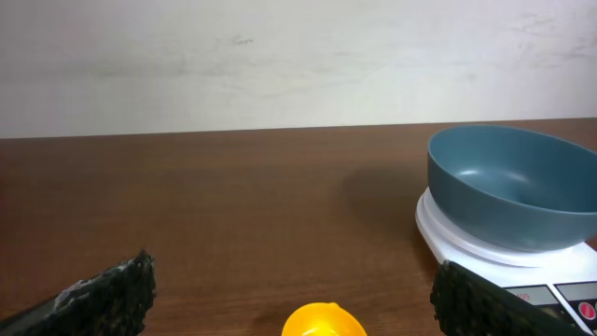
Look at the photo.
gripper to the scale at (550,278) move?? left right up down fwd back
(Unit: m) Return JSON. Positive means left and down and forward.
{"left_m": -0.227, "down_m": 0.136, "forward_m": 0.129}
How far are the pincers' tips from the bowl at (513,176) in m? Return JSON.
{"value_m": 0.368}
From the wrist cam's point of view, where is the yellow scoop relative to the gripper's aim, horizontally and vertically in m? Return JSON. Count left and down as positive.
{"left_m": -0.017, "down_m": 0.132}
